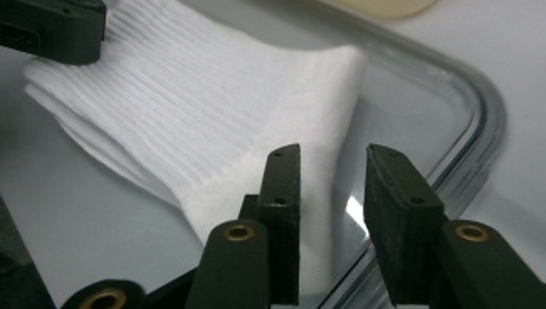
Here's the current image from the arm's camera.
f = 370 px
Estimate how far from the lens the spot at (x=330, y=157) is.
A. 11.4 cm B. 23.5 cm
A
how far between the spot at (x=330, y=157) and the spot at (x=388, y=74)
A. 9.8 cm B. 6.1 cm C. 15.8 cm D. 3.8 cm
B
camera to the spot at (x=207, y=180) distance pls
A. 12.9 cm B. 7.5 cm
A
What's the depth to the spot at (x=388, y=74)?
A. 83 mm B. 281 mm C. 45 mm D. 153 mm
D
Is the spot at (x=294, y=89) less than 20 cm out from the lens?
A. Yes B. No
A
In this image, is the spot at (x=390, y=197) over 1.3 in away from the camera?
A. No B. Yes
B
